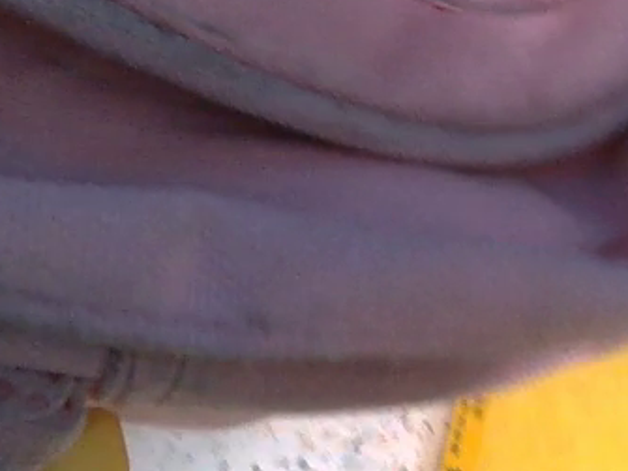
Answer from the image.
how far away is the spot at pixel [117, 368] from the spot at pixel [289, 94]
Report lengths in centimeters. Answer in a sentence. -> The direct distance between the spot at pixel [289, 94] and the spot at pixel [117, 368] works out to 4.4 cm.
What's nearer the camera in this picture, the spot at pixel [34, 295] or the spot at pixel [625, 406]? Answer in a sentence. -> Between the spot at pixel [34, 295] and the spot at pixel [625, 406], the lens is nearest to the spot at pixel [34, 295].
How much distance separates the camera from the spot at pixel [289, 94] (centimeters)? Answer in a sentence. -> Relative to the camera, the spot at pixel [289, 94] sits at a depth of 10.5 cm.
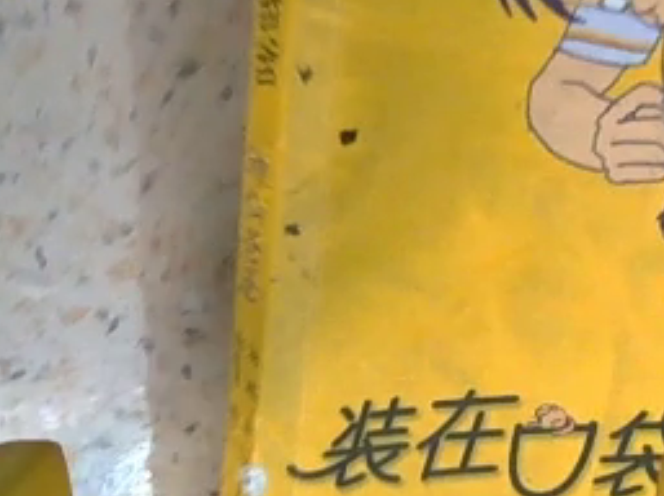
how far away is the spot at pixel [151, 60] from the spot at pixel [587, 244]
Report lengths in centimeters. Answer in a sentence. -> The direct distance between the spot at pixel [587, 244] and the spot at pixel [151, 60] works out to 7.2 cm.
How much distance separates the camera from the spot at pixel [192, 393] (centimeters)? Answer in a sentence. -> Relative to the camera, the spot at pixel [192, 393] sits at a depth of 17.2 cm.
